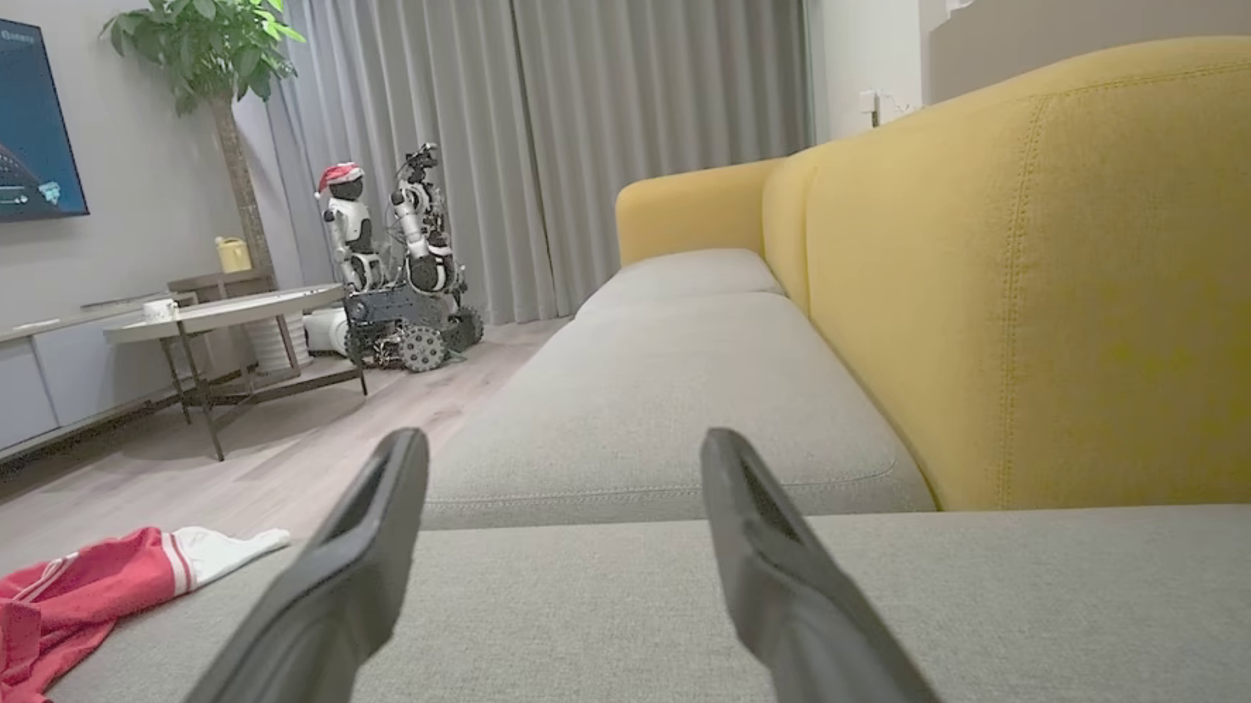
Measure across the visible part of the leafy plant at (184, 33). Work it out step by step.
True span ~ 73.3 cm
Edges: (115, 46), (278, 17)
Span in pixels = sqrt((278 - 115)**2 + (46 - 17)**2) = 166 px
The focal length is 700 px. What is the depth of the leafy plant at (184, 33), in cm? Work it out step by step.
Depth = focal length * true span / span in pixels = 700 * 73.3 / 166 = 309.1 cm
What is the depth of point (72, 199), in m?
2.668
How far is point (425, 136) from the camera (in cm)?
389.5
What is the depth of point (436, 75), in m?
3.801
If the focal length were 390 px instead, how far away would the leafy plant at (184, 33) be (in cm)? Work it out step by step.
Depth = focal length * true span / span in pixels = 390 * 73.3 / 166 = 172.2 cm
